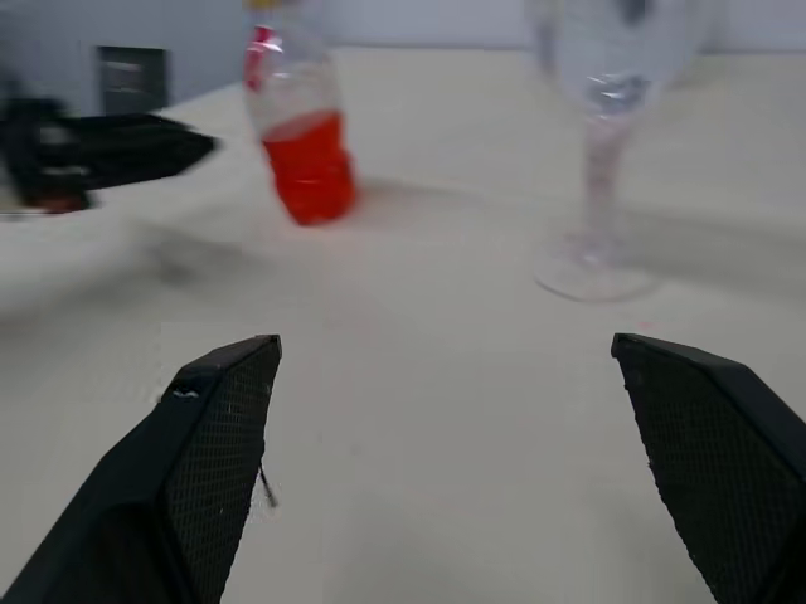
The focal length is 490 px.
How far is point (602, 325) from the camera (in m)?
0.244
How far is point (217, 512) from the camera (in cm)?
7.0
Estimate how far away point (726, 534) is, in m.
0.069
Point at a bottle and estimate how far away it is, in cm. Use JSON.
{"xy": [290, 74], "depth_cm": 30.6}
